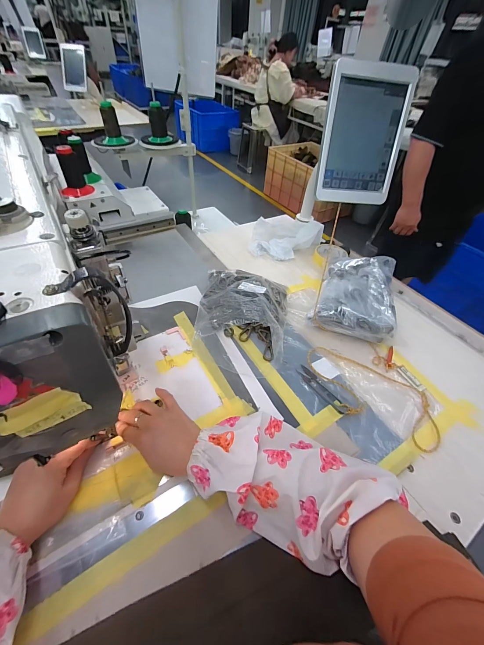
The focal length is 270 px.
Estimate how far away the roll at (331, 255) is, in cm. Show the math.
Edge pixels: (314, 254), (349, 254)
Actual size: about 9.4 cm
Apparent size = 349 - 314 = 35 px
Distance = focal length * actual size / apparent size = 270 * 9.4 / 35 = 72.5 cm
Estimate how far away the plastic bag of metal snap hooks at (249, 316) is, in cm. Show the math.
Edge pixels: (200, 299), (284, 326)
Actual size: about 16.9 cm
Apparent size = sqrt((284 - 200)^2 + (326 - 299)^2) = 88 px
Distance = focal length * actual size / apparent size = 270 * 16.9 / 88 = 51.9 cm
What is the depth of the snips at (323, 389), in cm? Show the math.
Edge pixels: (300, 368), (346, 414)
Actual size: about 10.7 cm
Apparent size = sqrt((346 - 300)^2 + (414 - 368)^2) = 65 px
Distance = focal length * actual size / apparent size = 270 * 10.7 / 65 = 44.4 cm
